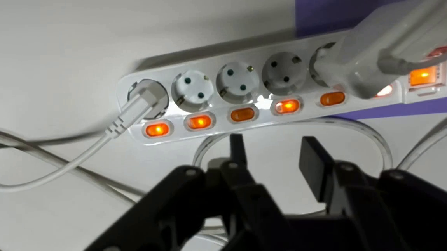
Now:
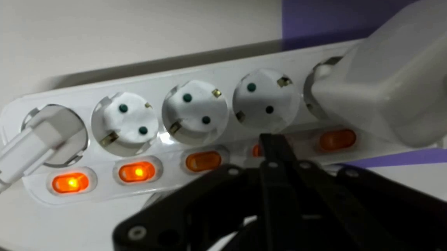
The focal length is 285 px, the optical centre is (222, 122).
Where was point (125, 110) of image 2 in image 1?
[189, 82]
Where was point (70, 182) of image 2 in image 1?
[157, 129]
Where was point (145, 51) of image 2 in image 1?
[199, 40]
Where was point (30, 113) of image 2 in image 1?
[132, 85]
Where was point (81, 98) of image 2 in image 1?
[164, 74]
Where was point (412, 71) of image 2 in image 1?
[362, 58]
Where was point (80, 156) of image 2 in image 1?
[163, 112]
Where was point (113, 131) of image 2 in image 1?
[181, 96]
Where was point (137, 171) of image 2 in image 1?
[199, 121]
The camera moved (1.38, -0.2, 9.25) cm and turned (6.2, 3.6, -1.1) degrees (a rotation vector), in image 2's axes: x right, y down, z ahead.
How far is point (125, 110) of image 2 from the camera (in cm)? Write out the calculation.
Same point in image 1: (189, 82)
Lens distortion: small
With the camera's turn undone = (189, 82) rotated by (-6.2, -3.6, 1.1) degrees = (172, 112)
Parallax in x = 172 - 125 = 47 px
Pixels from centre = 172 - 222 = -50 px
Depth = (focal length * move right - pixels from centre * move ahead) / parallax = (285 * 1.38 - (-50) * 9.25) / 47 = (393.3 - (-462.5)) / 47 = 855.8 / 47 = 18.2 cm
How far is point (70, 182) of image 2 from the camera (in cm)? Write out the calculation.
Same point in image 1: (157, 129)
Lens distortion: small
With the camera's turn undone = (157, 129) rotated by (-6.2, -3.6, 1.1) degrees = (137, 159)
Parallax in x = 137 - 70 = 67 px
Pixels from centre = 137 - 222 = -85 px
Depth = (focal length * move right - pixels from centre * move ahead) / parallax = (285 * 1.38 - (-85) * 9.25) / 67 = (393.3 - (-786.25)) / 67 = 1179.55 / 67 = 17.6 cm
